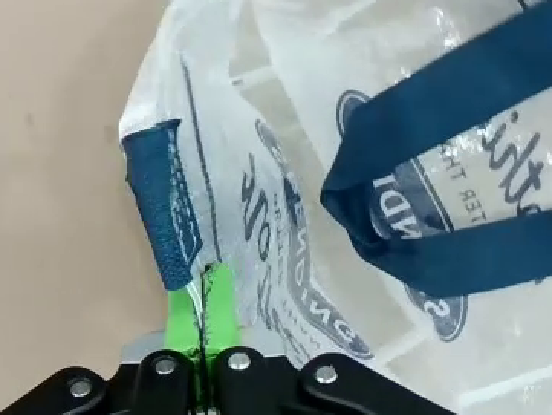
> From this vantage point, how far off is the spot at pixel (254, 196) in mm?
179
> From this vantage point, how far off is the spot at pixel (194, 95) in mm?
156
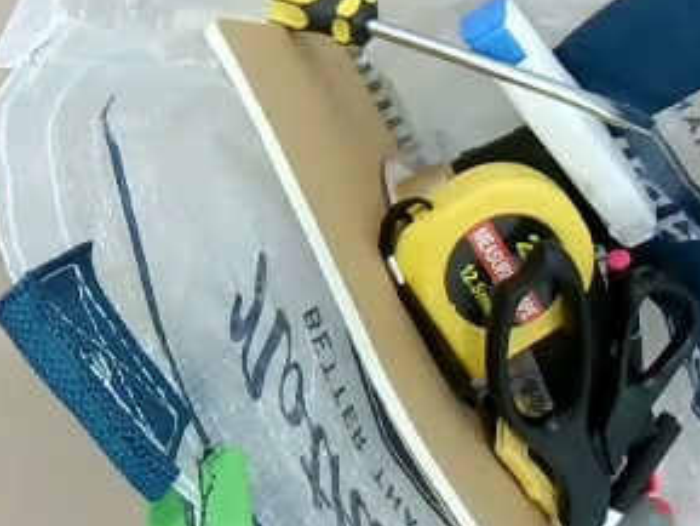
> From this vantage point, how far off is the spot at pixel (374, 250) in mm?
223
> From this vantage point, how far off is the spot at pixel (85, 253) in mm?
133
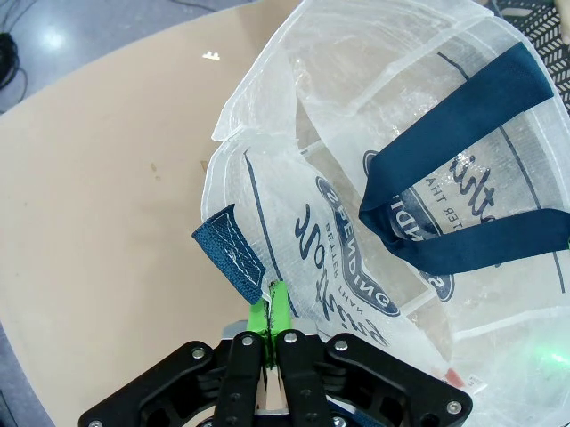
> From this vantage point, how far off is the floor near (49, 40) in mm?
1155
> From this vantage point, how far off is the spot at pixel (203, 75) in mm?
348
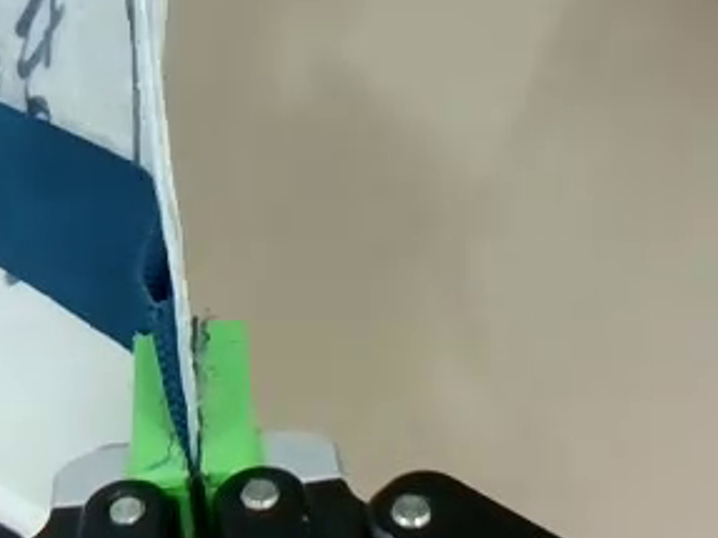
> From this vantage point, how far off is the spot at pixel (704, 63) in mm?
314
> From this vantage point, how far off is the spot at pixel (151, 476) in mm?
108
